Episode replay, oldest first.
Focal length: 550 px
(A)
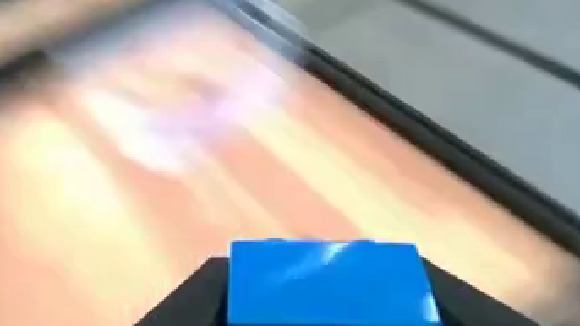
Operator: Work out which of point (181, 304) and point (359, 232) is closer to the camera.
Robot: point (181, 304)
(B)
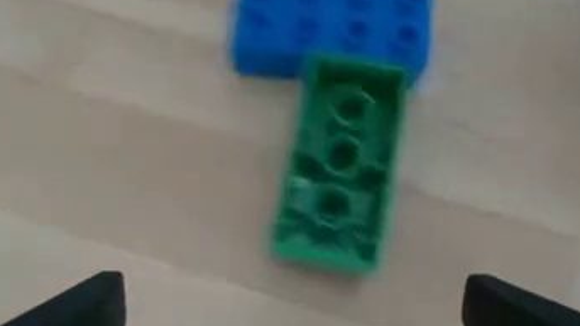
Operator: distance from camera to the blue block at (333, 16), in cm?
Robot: 18.2 cm
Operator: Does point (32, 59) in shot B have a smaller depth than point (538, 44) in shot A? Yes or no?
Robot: yes
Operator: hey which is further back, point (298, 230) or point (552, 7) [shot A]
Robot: point (552, 7)
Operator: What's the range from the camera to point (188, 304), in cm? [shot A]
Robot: 8.5 cm
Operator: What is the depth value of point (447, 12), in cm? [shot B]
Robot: 20.6 cm
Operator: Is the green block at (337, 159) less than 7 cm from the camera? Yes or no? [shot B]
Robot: no
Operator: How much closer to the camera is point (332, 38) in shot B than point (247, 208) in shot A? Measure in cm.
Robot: 28.3 cm
